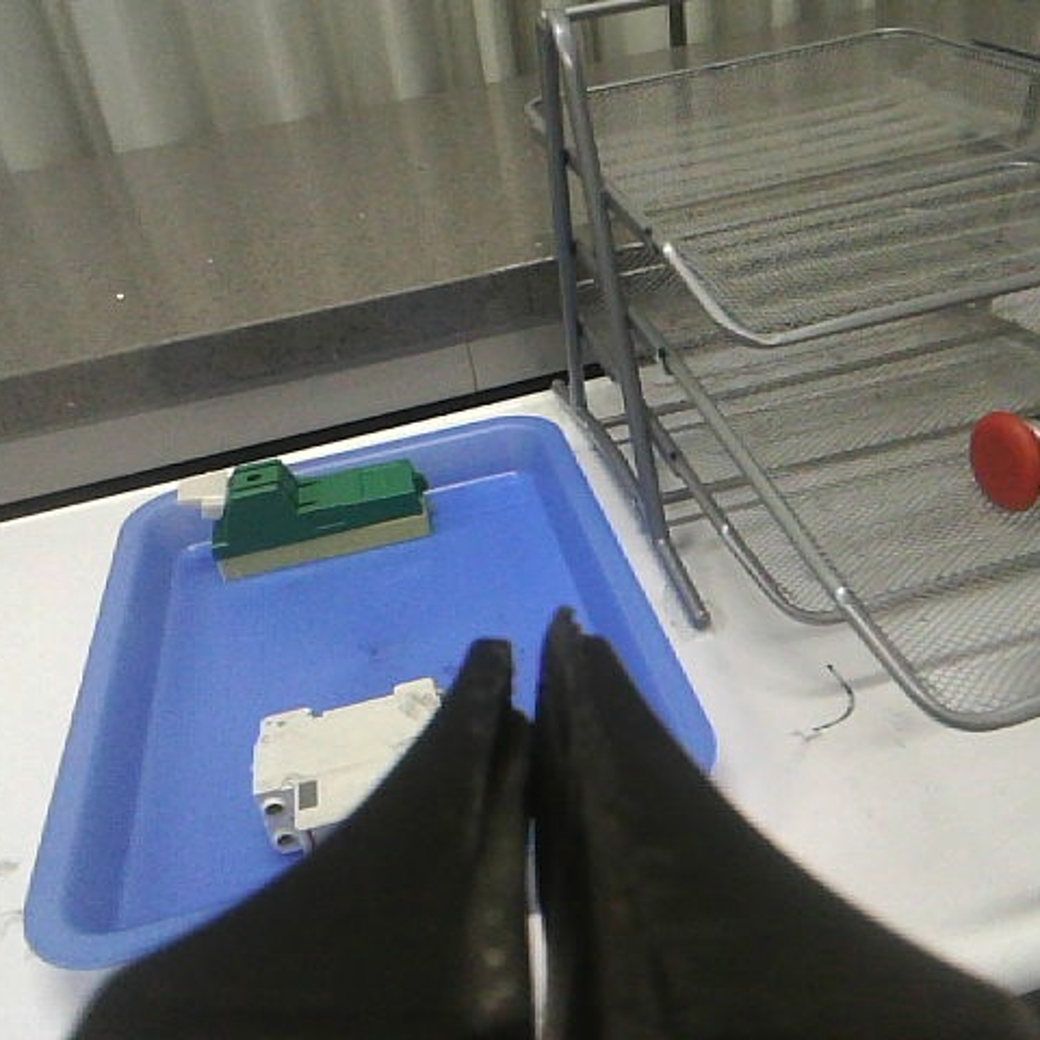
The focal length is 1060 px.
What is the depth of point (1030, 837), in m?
0.39
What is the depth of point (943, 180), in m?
0.54
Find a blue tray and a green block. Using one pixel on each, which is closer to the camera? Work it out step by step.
Blue tray: at (154, 843), depth ≈ 43.8 cm
Green block: at (284, 518), depth ≈ 58.7 cm
Comparison: 43.8 < 58.7
Closer to the camera: blue tray
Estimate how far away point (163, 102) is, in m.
1.15
